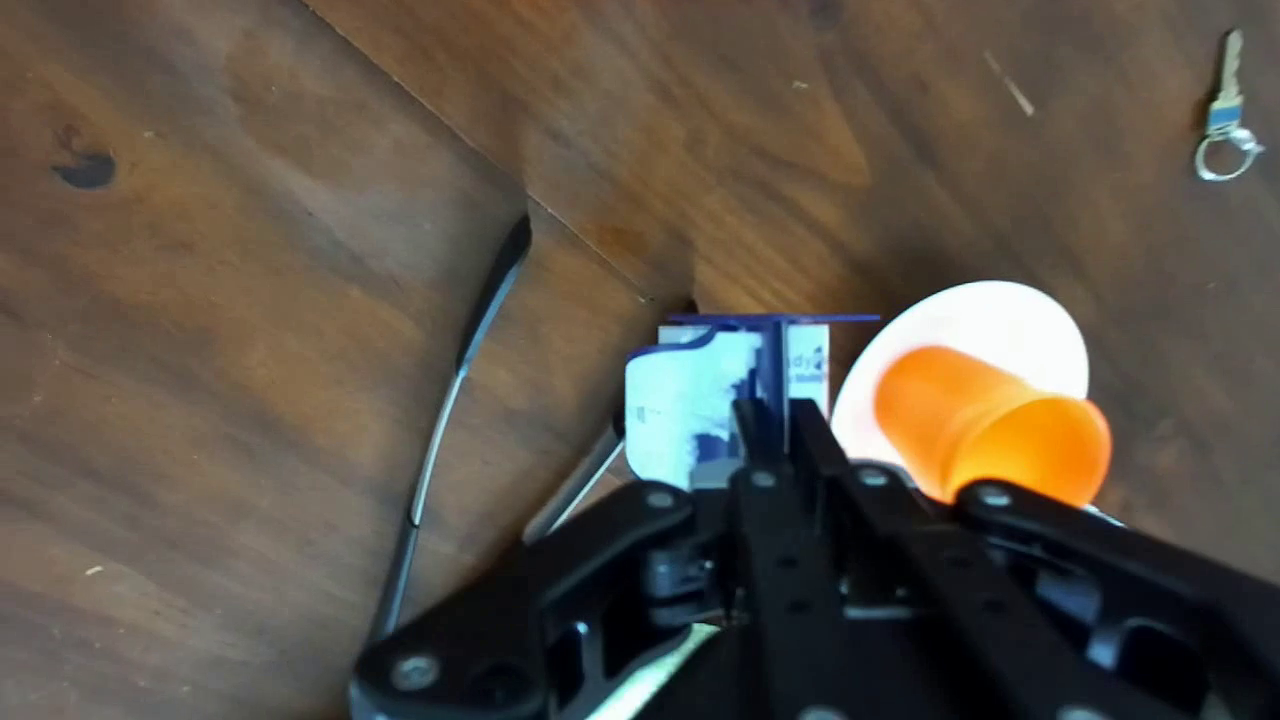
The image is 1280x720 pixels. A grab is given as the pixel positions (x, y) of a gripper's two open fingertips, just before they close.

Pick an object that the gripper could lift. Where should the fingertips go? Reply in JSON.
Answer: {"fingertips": [[465, 273], [522, 302]]}

